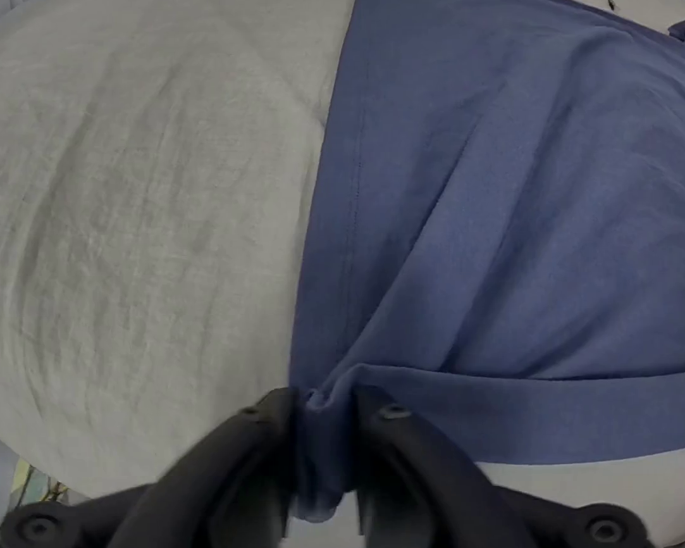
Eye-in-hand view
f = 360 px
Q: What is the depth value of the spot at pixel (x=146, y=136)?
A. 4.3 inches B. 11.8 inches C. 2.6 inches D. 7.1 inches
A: D
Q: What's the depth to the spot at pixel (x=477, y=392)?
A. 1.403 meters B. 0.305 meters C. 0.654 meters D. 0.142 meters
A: D
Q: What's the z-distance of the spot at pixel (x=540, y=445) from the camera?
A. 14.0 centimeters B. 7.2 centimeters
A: A
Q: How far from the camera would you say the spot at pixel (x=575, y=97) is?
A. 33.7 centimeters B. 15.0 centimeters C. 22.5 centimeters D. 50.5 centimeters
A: C
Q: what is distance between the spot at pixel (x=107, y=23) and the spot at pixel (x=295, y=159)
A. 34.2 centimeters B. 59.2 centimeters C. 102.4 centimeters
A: A
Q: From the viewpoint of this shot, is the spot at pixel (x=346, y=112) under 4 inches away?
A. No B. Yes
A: A
